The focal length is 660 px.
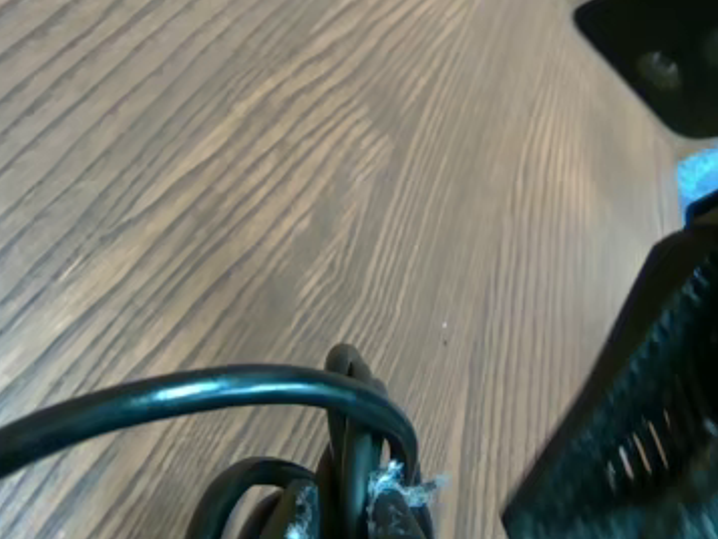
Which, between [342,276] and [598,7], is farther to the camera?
[342,276]

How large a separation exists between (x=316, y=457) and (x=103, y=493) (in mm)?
79

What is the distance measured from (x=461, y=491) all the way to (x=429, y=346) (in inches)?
2.60

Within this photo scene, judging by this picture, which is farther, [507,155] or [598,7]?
[507,155]

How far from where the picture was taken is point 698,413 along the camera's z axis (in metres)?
0.139

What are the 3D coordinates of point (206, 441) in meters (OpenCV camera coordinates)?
(-0.048, 0.054, 0.202)

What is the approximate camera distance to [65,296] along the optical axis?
0.191m

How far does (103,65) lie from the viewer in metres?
0.237

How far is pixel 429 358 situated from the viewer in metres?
0.301

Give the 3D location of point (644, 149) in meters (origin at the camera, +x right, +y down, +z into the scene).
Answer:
(0.326, -0.136, 0.749)

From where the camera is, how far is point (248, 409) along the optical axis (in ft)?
0.719

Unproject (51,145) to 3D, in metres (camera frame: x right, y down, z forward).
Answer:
(-0.098, -0.039, 0.208)

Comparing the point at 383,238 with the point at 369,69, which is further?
the point at 369,69

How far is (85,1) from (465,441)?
0.239 meters

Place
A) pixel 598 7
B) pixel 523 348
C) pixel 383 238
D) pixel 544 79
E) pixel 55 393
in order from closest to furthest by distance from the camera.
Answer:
1. pixel 598 7
2. pixel 55 393
3. pixel 383 238
4. pixel 523 348
5. pixel 544 79

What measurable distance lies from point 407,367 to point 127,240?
133mm

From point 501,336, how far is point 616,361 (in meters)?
0.220

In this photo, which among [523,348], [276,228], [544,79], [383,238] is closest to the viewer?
[276,228]

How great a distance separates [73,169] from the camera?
0.689ft

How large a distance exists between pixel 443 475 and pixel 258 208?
13.5cm

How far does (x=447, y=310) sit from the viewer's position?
0.329m

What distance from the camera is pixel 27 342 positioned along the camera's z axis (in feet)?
0.581

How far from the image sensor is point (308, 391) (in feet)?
0.323
